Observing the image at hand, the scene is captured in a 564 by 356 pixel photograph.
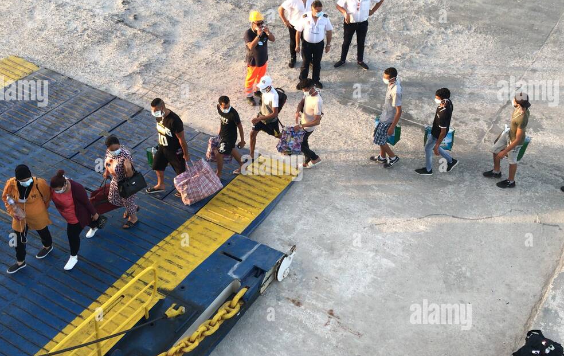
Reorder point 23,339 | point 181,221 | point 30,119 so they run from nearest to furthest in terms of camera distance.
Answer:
point 23,339 < point 181,221 < point 30,119

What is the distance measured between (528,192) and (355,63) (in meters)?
4.64

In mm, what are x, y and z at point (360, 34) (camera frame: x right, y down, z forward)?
(1500, -2749, 13598)

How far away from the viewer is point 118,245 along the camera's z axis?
32.4 feet

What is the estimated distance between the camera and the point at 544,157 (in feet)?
38.9

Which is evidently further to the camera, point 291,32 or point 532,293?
point 291,32

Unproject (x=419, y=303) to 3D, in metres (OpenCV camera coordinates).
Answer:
(1.83, 1.67, 9.36)

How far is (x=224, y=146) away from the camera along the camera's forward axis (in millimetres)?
10789

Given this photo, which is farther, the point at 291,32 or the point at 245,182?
the point at 291,32

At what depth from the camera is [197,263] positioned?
9556 millimetres

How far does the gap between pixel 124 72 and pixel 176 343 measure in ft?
22.4

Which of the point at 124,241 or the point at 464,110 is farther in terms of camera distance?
the point at 464,110

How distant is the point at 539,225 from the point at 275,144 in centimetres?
442

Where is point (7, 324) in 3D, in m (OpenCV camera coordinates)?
(-3.41, 1.81, 8.66)

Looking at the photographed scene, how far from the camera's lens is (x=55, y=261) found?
9.55 m

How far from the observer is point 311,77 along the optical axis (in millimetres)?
13638

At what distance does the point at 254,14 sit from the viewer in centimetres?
1221

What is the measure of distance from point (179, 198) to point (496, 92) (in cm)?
650

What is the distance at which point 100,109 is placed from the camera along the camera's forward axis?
41.4ft

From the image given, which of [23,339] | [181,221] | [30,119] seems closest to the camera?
[23,339]

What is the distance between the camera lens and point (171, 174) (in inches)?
443

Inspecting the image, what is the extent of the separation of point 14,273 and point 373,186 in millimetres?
5515

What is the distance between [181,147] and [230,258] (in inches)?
72.3
